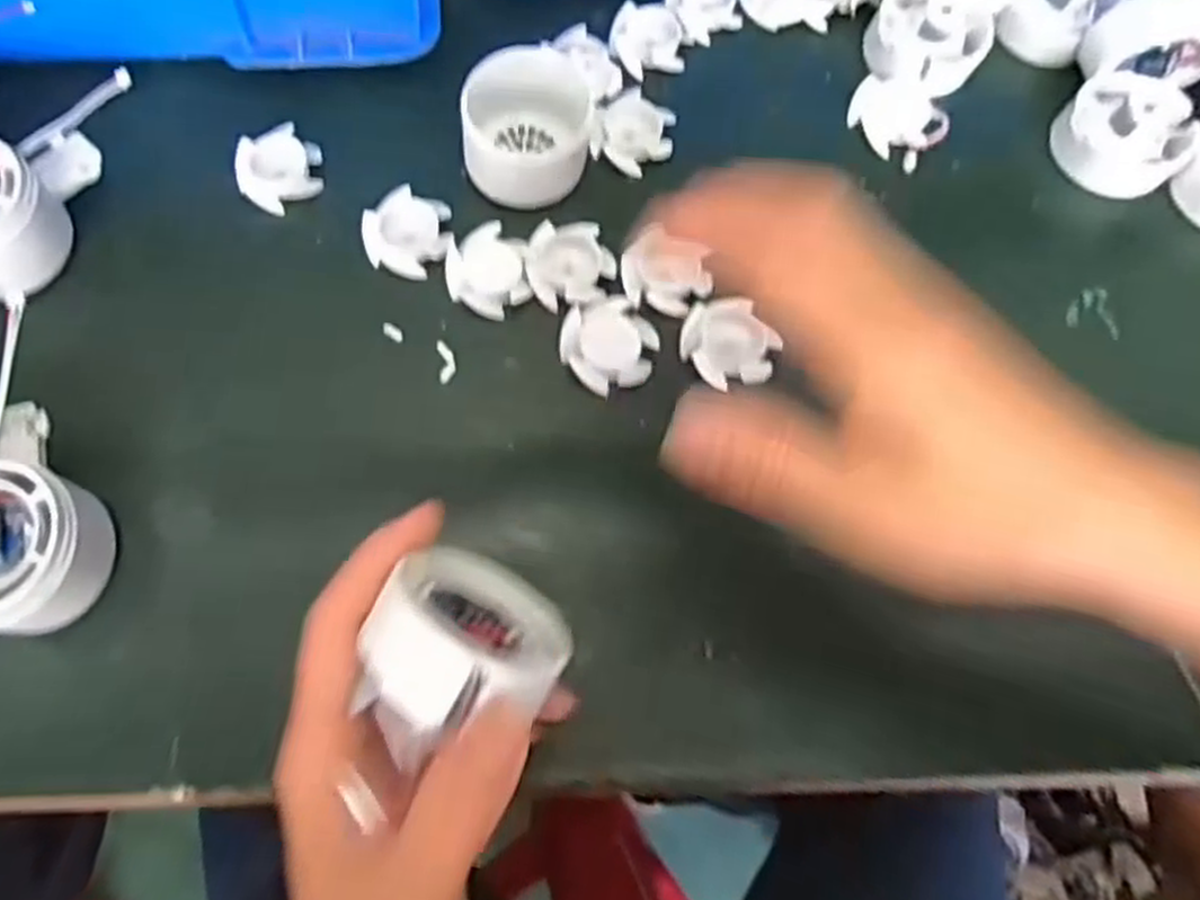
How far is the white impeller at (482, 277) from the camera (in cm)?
40.1
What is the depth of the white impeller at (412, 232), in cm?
40.9
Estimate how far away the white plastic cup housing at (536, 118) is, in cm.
40.2
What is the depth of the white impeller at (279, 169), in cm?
42.2
